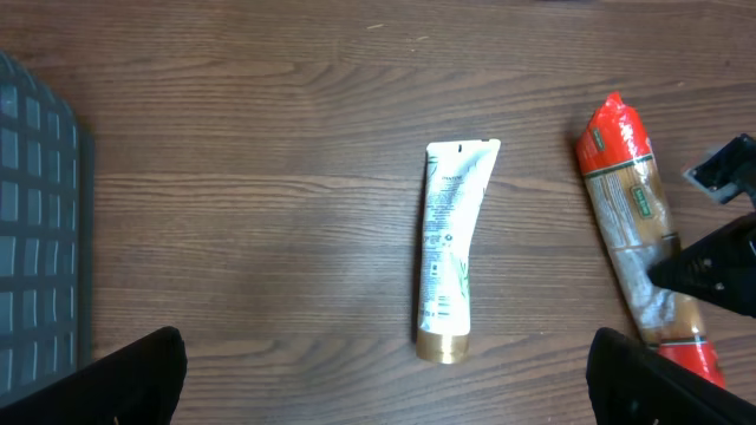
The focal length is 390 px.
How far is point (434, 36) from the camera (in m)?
0.422
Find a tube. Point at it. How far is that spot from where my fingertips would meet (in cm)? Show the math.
Where the fingertips would meet: at (376, 349), depth ≈ 9.5 cm
Tube: at (461, 159), depth ≈ 37.3 cm
Forward = object depth - fingertip depth = 37.3 - 9.5 = 27.8 cm
Right of the fingertips ≈ 7.9 cm
Down from the fingertips ≈ -8.6 cm
Total distance = √(forward² + right² + down²) = √(27.8² + 7.9² + (-8.6)²) = 30.2 cm
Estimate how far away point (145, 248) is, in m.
0.369
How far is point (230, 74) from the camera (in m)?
0.396
